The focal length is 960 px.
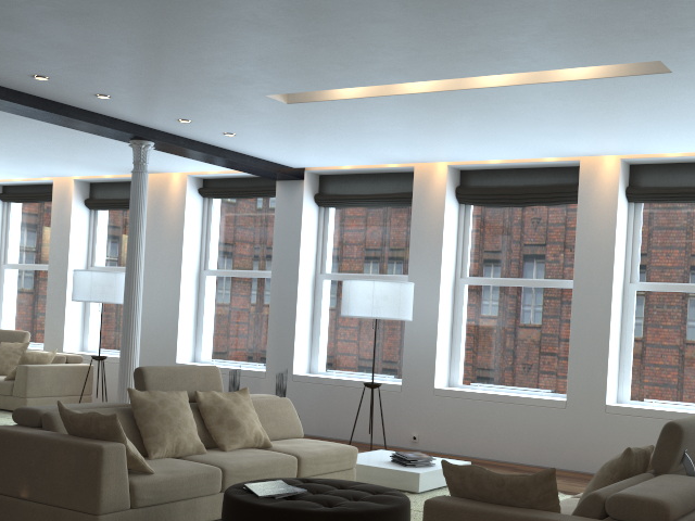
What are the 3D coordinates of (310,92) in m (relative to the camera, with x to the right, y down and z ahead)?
(-0.29, -1.29, 7.56)

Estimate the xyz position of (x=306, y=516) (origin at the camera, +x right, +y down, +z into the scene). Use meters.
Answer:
(-0.21, 1.30, 4.84)

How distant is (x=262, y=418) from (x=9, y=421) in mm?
4487

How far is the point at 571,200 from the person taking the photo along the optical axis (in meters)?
9.56

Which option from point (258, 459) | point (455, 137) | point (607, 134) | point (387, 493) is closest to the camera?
point (387, 493)

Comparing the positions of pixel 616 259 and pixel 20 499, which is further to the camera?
pixel 616 259

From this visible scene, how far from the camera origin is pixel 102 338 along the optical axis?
43.2 feet

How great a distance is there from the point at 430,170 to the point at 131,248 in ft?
10.4

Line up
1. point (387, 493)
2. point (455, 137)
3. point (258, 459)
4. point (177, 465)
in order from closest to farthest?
point (387, 493) → point (177, 465) → point (258, 459) → point (455, 137)

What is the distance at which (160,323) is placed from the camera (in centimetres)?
1214

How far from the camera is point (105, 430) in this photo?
5297mm

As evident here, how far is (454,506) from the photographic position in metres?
3.98

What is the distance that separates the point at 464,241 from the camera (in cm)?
1030

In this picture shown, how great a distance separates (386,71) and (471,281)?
4121mm

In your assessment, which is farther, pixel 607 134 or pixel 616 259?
pixel 616 259

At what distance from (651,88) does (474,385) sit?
14.6 ft

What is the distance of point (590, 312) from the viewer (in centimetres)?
909

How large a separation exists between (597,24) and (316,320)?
6570mm

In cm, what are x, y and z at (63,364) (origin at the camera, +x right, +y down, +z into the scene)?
(-345, 127, 1183)

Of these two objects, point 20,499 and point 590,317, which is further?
point 590,317

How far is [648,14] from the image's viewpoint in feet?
16.3

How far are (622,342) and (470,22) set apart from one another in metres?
4.85

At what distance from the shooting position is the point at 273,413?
7327 mm
